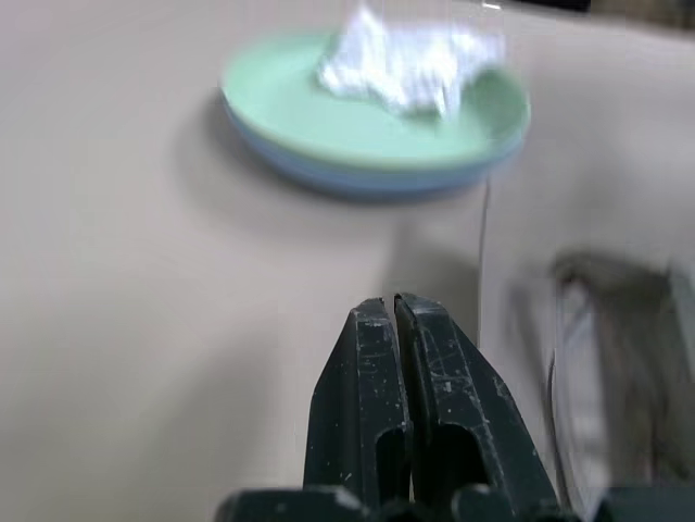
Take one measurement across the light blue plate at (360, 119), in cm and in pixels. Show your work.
True size ~ 16.2 cm
Edges: (222, 88), (511, 154)
Apparent size = sqrt((511 - 222)**2 + (154 - 88)**2) = 296 px
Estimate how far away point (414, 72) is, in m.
0.292
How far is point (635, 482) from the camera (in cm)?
14.7
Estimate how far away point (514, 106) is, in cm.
25.4
